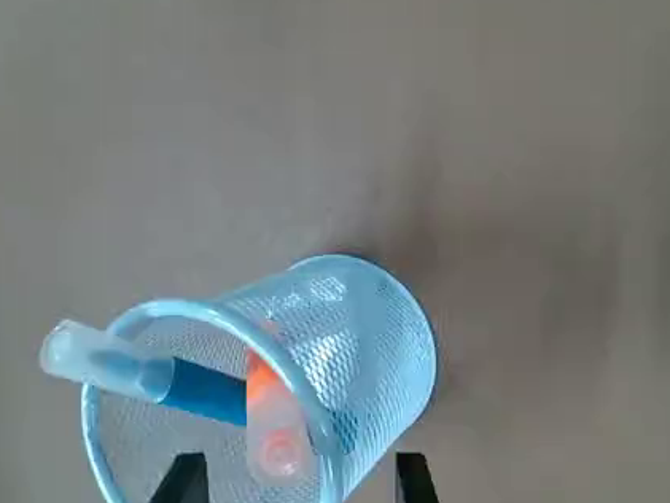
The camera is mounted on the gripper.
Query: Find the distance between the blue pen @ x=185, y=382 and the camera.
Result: 171mm
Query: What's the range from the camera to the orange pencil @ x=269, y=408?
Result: 162mm
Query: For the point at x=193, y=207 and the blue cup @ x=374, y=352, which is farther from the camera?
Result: The point at x=193, y=207
